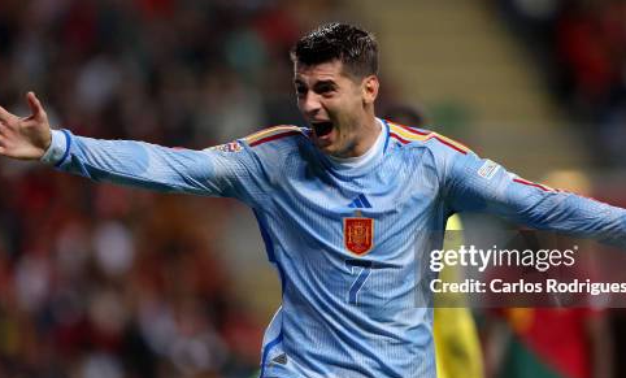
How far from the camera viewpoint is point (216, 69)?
30869 millimetres

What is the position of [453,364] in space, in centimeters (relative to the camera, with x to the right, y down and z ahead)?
(67, 83, 1503)

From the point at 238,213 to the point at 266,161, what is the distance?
1702 cm

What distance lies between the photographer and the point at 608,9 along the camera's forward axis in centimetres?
3550

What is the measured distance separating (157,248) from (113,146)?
16.3m

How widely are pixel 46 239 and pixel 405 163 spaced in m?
15.2

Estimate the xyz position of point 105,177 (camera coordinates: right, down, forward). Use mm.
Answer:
(-730, -41, 11179)

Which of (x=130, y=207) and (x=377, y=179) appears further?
(x=130, y=207)

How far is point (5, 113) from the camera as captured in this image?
10.8 meters

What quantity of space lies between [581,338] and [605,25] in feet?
61.7

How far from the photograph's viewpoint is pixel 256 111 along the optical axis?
29772 millimetres

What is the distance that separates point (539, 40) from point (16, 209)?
35.8 feet

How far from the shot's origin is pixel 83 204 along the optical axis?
27.5m

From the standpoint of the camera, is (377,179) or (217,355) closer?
(377,179)

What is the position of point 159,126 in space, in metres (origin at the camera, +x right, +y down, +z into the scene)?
(-1.39, -0.56, 28.61)

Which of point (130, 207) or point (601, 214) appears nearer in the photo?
point (601, 214)

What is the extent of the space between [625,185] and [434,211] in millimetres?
18102

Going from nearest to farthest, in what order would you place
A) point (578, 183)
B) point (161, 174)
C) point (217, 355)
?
point (161, 174) → point (578, 183) → point (217, 355)

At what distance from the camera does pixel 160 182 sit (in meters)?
11.3

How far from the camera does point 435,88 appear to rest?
3627cm

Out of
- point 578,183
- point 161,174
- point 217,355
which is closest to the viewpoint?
point 161,174

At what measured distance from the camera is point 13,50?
3023 cm

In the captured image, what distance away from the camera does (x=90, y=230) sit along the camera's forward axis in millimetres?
27035
